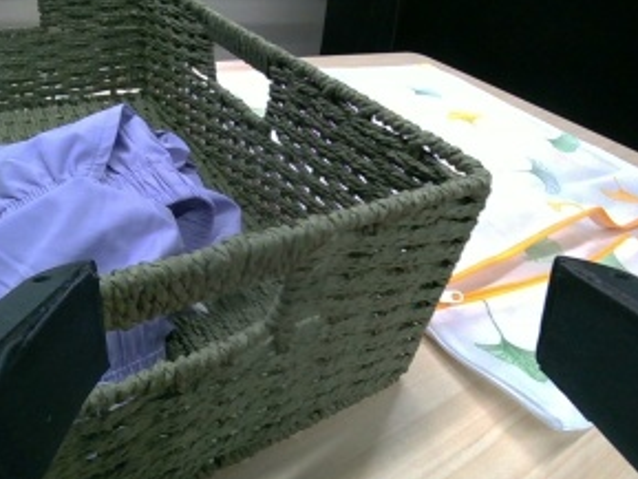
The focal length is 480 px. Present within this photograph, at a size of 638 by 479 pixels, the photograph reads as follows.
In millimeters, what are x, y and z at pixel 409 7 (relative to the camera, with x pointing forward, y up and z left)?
(1581, 745, -286)

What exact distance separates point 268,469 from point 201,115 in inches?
10.17

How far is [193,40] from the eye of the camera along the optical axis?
34.3 centimetres

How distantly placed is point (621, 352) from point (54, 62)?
44.9 cm

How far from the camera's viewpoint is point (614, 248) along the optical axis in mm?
395

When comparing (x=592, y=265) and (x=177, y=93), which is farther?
(x=177, y=93)

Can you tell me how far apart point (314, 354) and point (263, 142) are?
15.7 centimetres

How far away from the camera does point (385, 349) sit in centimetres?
21.8

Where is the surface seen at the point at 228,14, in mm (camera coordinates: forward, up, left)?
(1610, 763, 309)

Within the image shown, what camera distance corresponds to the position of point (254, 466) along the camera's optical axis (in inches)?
7.82

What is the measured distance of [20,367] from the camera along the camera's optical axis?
0.199 ft

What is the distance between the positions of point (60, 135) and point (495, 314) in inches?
10.72

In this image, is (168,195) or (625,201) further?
(625,201)

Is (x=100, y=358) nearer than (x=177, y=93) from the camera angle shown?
Yes

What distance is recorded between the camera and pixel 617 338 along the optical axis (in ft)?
0.257

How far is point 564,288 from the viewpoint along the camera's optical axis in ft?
0.296

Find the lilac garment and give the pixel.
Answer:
(5, 215)

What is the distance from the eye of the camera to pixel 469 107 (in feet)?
2.038
